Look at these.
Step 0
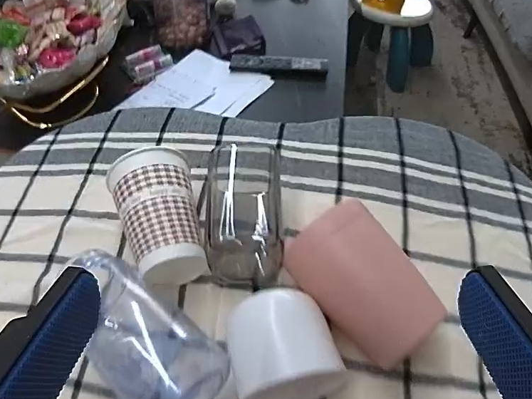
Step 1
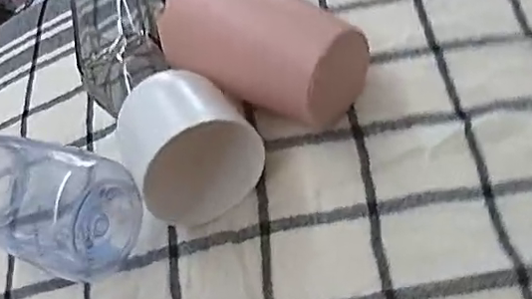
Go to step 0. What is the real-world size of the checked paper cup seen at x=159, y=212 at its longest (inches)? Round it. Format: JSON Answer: {"answer_in": 4}
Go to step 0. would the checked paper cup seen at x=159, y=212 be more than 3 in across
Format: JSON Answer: {"answer": false}
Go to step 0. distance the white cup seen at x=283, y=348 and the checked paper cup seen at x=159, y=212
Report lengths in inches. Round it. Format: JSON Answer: {"answer_in": 5}
